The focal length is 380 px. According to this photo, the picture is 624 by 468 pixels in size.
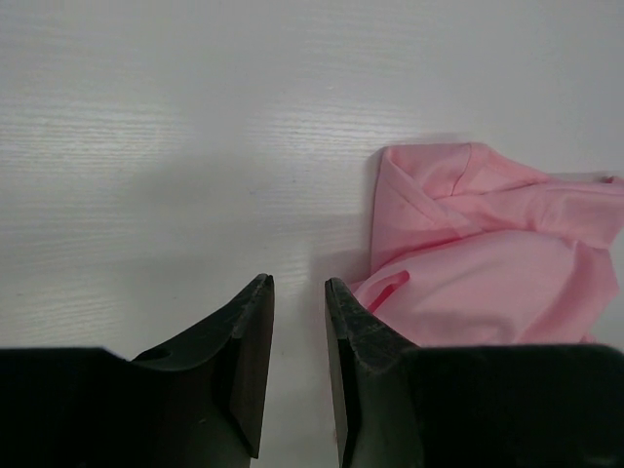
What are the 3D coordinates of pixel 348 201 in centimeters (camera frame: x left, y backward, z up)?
(-2.3, -25.8, 2.6)

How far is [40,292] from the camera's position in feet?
0.671

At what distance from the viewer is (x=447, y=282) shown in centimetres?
24.3

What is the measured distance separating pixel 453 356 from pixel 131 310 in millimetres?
226

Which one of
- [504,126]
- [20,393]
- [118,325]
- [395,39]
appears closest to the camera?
[20,393]

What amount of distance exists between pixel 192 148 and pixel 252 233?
61 mm

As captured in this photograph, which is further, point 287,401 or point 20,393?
point 287,401

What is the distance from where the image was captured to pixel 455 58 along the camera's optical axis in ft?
0.877

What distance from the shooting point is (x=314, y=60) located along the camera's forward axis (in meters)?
0.233

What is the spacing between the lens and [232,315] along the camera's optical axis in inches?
3.91

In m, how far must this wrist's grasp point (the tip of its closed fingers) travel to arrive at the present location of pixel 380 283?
0.096

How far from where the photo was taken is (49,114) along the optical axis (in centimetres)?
19.2

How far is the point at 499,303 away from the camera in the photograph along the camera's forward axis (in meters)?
0.267

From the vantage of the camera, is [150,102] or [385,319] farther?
[385,319]

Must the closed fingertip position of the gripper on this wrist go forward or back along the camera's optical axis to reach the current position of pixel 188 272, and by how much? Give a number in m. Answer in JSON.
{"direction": "forward", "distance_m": 0.081}

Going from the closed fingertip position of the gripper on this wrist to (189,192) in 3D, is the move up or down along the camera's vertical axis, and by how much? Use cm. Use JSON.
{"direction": "up", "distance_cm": 4.4}

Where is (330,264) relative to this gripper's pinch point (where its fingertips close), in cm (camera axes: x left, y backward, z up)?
(-1.6, -11.2, -0.1)

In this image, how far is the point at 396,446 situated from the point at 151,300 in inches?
8.38

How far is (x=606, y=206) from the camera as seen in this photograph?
1.119ft

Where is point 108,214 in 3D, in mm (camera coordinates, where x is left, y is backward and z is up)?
(114, -210, 14)

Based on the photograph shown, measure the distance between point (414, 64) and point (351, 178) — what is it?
8.9 cm

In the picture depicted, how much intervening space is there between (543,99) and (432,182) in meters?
0.130

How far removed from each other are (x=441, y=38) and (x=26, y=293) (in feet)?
0.984

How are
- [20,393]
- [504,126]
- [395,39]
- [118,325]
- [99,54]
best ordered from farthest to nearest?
1. [504,126]
2. [395,39]
3. [118,325]
4. [99,54]
5. [20,393]

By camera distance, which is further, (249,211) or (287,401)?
(287,401)

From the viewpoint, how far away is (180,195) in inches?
8.69

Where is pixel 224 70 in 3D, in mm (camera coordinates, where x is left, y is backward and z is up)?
(52, -217, 97)
